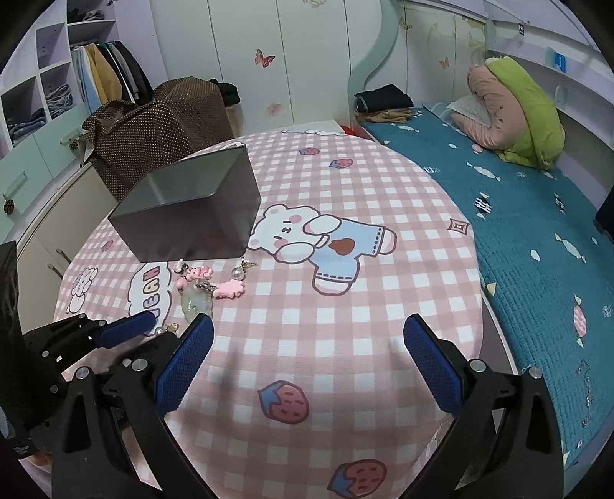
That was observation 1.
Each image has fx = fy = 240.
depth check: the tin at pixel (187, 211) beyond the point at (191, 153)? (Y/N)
N
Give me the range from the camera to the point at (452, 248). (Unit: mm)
I'd say 177 mm.
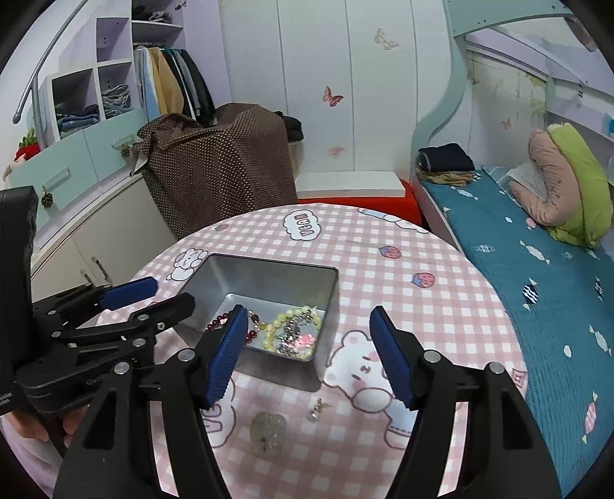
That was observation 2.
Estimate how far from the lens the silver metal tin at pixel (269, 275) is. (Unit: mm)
The silver metal tin at pixel (269, 275) sits about 240 mm away.
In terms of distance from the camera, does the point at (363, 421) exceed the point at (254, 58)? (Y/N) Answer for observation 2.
N
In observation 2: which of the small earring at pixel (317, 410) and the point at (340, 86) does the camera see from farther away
The point at (340, 86), I'd say.
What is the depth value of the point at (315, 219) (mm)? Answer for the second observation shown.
409 mm.
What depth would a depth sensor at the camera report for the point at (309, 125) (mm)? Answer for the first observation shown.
The point at (309, 125) sits about 1343 mm away.
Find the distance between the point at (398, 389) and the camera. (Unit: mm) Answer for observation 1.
I'd estimate 113 mm.
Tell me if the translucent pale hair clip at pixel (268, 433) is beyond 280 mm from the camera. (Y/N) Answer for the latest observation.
N
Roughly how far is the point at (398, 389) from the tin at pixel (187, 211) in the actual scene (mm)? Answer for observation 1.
Close to 193 mm.
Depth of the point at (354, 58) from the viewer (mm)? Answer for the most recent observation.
I'd estimate 1005 mm.
